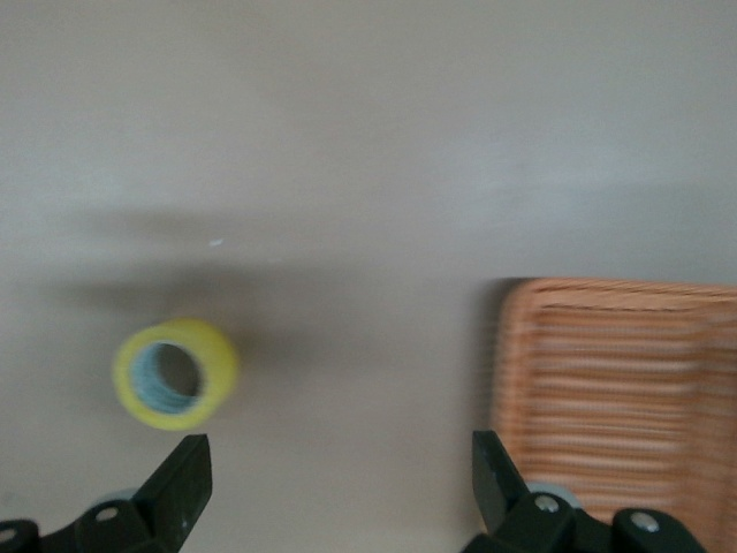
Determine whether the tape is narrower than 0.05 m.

no

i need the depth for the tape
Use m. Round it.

approx. 0.47 m

